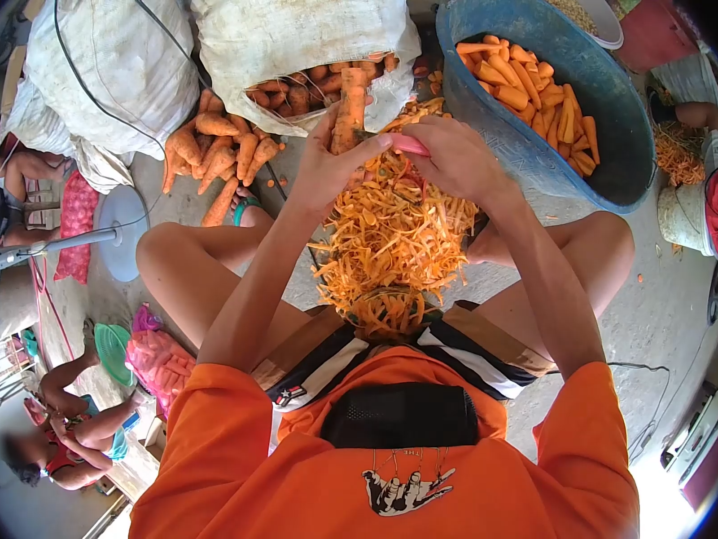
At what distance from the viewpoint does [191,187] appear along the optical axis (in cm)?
81.5

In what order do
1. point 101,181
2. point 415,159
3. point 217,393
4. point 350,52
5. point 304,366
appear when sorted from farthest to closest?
point 101,181 → point 350,52 → point 304,366 → point 415,159 → point 217,393

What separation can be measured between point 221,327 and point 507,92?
33.86 inches

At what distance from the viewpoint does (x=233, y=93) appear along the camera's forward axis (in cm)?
52.9

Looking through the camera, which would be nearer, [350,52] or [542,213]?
[350,52]

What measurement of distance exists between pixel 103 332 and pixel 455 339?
1.50m

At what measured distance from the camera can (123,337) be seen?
89.2cm

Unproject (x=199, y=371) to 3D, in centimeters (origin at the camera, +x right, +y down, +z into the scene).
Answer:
(-18.7, 12.1, 27.2)

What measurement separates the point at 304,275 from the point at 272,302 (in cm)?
50.3

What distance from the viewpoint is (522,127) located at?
43.0 centimetres

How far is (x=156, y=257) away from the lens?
0.30 metres

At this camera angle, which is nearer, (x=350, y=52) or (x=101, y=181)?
(x=350, y=52)

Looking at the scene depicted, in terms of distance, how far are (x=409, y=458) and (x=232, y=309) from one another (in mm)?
252

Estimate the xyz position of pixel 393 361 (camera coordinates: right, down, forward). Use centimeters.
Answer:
(5.0, 13.1, 37.7)

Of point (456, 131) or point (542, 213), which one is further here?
point (542, 213)

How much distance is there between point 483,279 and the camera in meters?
0.78

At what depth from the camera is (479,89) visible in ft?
1.39

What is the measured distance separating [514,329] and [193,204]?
0.98 m

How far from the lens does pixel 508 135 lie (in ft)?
1.75

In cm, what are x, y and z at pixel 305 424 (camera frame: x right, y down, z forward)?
(-8.0, 23.8, 37.4)

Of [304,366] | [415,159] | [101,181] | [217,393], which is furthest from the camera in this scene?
[101,181]

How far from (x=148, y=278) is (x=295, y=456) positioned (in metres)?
0.30

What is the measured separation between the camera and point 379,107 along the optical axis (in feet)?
2.10
